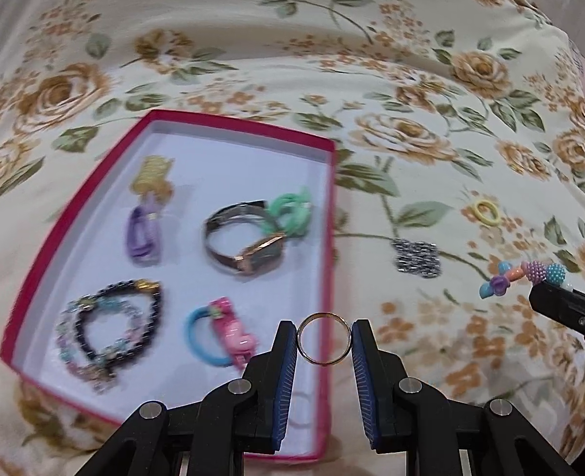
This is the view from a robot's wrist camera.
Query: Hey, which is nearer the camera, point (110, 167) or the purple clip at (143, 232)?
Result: the purple clip at (143, 232)
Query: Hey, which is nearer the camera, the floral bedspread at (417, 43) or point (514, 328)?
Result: point (514, 328)
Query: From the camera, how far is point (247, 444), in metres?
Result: 0.07m
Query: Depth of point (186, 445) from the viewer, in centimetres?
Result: 6cm
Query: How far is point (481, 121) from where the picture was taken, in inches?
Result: 19in
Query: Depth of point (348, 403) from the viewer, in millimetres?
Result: 166mm
